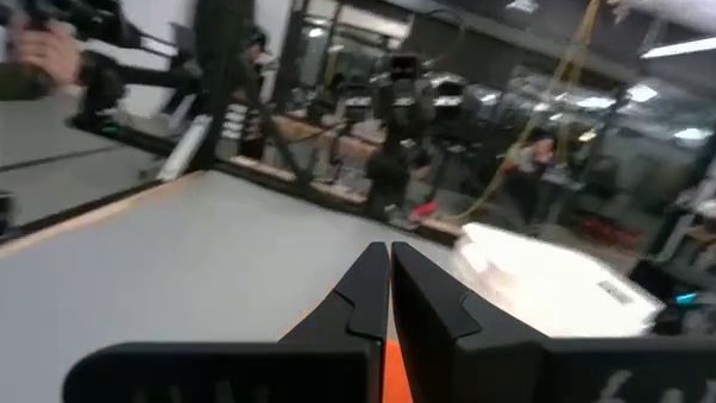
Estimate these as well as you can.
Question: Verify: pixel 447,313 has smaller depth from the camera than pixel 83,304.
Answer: Yes

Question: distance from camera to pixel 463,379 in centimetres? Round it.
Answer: 6 centimeters

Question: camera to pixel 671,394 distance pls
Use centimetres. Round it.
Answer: 4 centimeters

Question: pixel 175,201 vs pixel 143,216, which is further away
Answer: Pixel 175,201

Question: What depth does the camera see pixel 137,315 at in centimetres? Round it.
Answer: 33 centimeters

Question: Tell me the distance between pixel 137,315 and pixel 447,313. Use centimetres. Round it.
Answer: 35 centimeters

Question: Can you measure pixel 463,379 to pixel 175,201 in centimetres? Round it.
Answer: 60 centimeters

